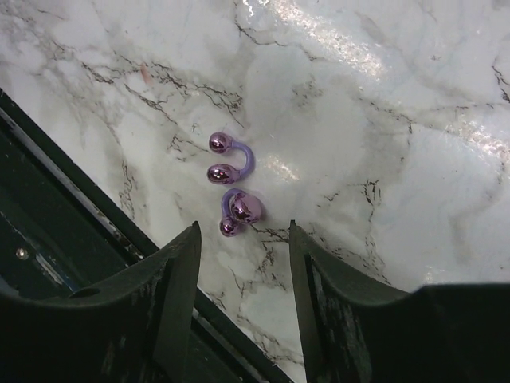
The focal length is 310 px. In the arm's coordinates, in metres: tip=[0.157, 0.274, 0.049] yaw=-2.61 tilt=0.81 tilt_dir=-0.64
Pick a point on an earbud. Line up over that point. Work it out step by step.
Earbud: pixel (241, 207)
Spot straight below the gripper: (270, 218)
Error right in the image ≈ -0.013 m
Error up in the image ≈ 0.008 m
Image right, in the arm's axes = (cos(yaw), sin(yaw)) = (cos(-2.61), sin(-2.61)) = (-0.862, -0.507)
Image up, in the arm's axes = (-sin(yaw), cos(yaw)) = (0.507, -0.862)
Move = error right × image right + error up × image up = -0.013 × (-0.862, -0.507) + 0.008 × (0.507, -0.862) = (0.015, 0.000) m
New position = tip + move = (0.157, 0.274) + (0.015, 0.000) = (0.172, 0.274) m
Distance to move = √(0.015² + 0.000²) = 0.015 m
Lined up before moving (within 0.02 m)? 0.015 < 0.02, so yes
